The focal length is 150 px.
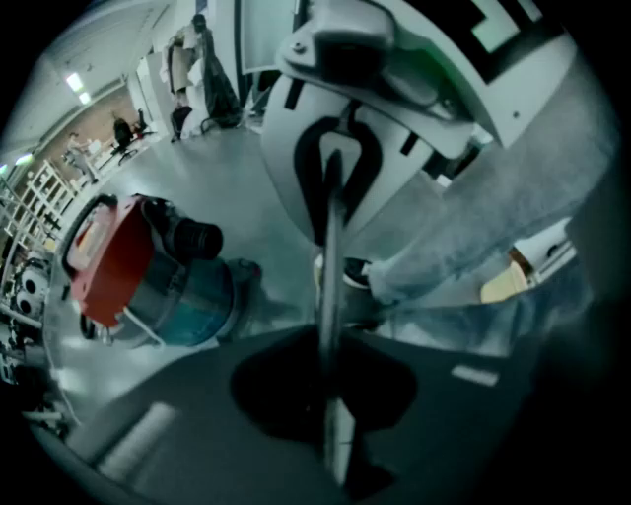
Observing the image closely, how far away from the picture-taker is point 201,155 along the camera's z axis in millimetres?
915

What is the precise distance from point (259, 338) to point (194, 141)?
78.37 inches

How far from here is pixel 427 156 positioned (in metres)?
0.06

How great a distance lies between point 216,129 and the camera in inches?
47.21

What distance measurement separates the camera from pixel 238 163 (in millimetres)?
841

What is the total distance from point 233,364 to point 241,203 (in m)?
0.76

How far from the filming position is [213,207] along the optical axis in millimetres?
642

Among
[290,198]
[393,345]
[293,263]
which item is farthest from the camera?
[293,263]

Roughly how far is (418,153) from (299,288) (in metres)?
0.48

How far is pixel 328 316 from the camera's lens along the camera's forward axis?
9.3cm

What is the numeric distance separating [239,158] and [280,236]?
77.0 centimetres

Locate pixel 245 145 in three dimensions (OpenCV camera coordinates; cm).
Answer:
(-56.2, -84.5, 96.8)

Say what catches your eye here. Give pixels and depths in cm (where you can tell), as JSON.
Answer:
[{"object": "grey floor", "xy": [237, 187], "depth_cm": 71.7}, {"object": "vacuum cleaner", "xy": [149, 276]}]

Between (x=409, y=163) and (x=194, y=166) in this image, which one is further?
(x=194, y=166)

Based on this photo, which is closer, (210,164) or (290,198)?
(290,198)

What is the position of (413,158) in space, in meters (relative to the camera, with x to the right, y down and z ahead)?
(0.053, -0.052, 0.066)

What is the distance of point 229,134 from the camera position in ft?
3.62

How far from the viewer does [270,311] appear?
0.45 meters
